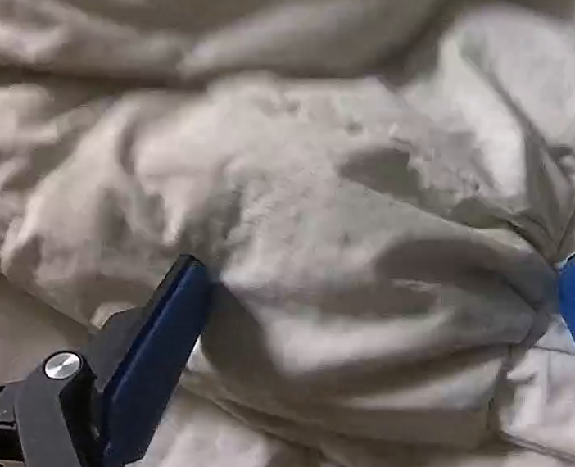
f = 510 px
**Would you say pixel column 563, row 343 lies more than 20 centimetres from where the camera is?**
No.

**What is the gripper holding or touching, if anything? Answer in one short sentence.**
Its jaws are apart with pale, wrinkled fabric between them, but it isn't clear whether they are touching it.

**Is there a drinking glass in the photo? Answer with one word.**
No

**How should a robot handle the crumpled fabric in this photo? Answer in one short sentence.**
Pinch a fold of it gently and lift slowly so it doesn't snag or tear.

